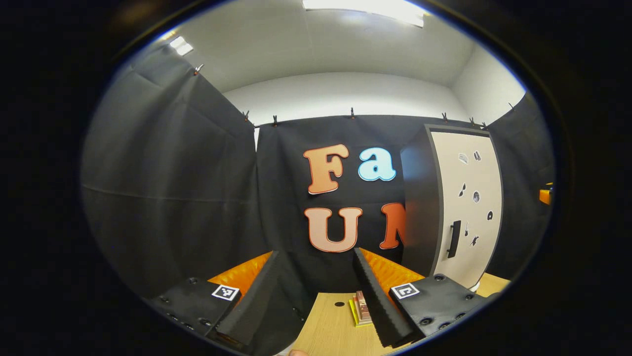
Question: Need the farther of the spot at pixel (328, 120) and the spot at pixel (318, 78) from the camera.
Answer: The spot at pixel (318, 78).

Question: distance from camera to the spot at pixel (199, 237)?
Answer: ~426 mm.

Question: How far does the camera sit from the spot at pixel (410, 147)?
Answer: ~613 mm.

Question: how far apart the spot at pixel (318, 78) and the spot at pixel (269, 110)
Answer: ~900 mm.

Question: the spot at pixel (269, 110) vs the spot at pixel (310, 276), which is further away
Answer: The spot at pixel (269, 110).

Question: I'd like the distance from the camera to the spot at pixel (220, 133).
Answer: ~649 mm.

